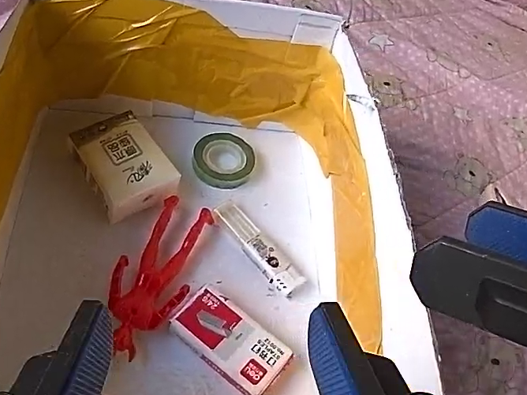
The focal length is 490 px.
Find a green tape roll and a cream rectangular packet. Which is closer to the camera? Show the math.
Green tape roll: at (227, 162), depth ≈ 37.7 cm
Cream rectangular packet: at (123, 169), depth ≈ 33.6 cm
Comparison: 33.6 < 37.7
Closer: cream rectangular packet
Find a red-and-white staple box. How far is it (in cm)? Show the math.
Location: (231, 352)
Endpoints: (180, 302), (276, 378)
Size in the image = √((276 - 180)² + (378 - 302)²) = 122 px
Real size ≈ 7.5 cm
Distance from the camera = focal length · real size / size in the image = 490 · 7.5 / 122 = 30.1 cm
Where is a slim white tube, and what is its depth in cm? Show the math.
Location: (261, 260)
Endpoints: (219, 206), (294, 290)
Size in the image = √((294 - 219)² + (290 - 206)²) = 113 px
Real size ≈ 8.1 cm
Distance from the camera = focal length · real size / size in the image = 490 · 8.1 / 113 = 35.1 cm
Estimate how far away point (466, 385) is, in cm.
29.3
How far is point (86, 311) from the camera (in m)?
0.112
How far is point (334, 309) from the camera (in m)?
0.117
